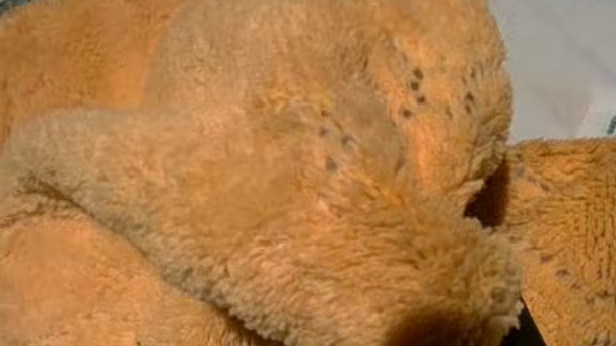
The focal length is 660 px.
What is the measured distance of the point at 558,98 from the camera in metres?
0.17

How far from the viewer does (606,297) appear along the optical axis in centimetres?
10.9

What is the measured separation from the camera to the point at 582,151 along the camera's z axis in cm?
12.2

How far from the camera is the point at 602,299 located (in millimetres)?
109

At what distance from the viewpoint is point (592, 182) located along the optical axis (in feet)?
0.38

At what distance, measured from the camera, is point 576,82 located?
16.9 cm

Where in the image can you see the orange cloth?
(231, 209)

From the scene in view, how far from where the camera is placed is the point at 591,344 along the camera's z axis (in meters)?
0.11

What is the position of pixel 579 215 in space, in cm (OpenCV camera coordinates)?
(4.8, 0.7, 11.3)

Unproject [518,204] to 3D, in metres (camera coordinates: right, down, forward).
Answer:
(0.038, 0.006, 0.117)

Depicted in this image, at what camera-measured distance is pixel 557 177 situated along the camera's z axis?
0.12 m
